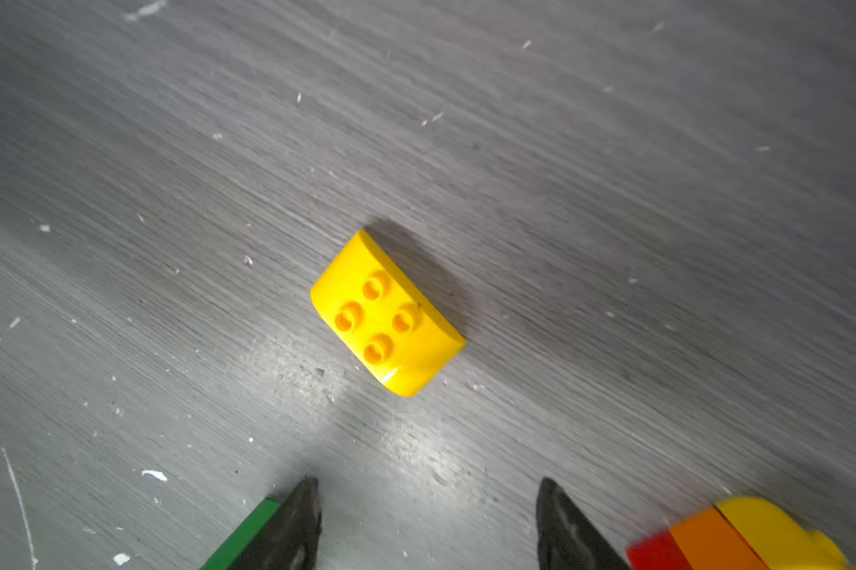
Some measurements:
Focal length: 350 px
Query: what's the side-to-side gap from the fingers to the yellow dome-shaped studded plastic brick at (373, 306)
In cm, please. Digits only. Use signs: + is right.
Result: -2.4
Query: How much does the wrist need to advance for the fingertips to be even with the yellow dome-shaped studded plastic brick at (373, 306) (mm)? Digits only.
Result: 54
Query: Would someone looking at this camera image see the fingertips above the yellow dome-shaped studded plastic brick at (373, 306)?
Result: no
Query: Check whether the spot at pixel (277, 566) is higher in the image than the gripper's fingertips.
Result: no
